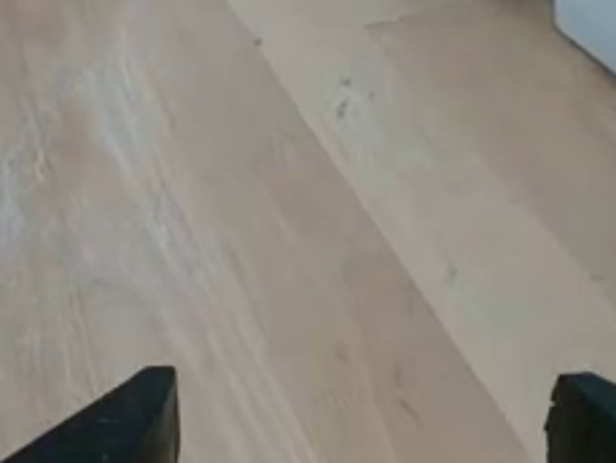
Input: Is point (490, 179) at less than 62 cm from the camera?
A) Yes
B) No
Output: A)
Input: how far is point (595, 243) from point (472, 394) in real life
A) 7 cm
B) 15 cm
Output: A)
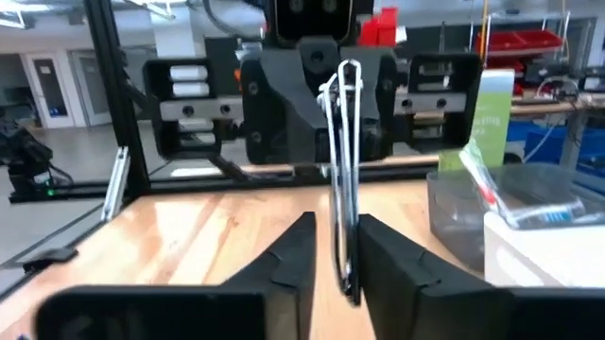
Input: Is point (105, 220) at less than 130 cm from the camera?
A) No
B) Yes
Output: B)
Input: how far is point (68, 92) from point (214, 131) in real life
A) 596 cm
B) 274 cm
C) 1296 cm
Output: A)
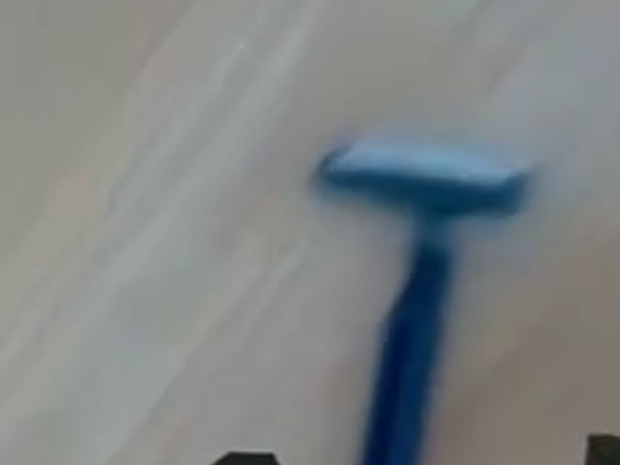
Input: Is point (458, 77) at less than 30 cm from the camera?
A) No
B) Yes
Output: B)
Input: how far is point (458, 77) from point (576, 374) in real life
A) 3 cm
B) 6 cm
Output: B)
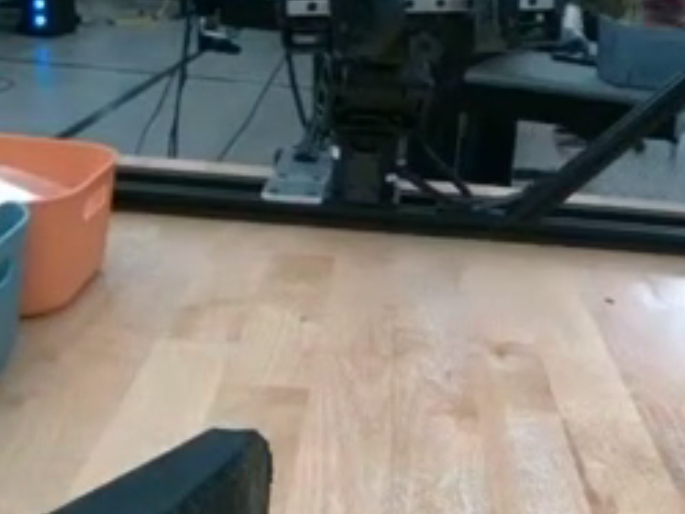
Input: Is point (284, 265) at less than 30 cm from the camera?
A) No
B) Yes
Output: A)
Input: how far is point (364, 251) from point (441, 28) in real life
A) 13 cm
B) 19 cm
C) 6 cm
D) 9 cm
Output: B)
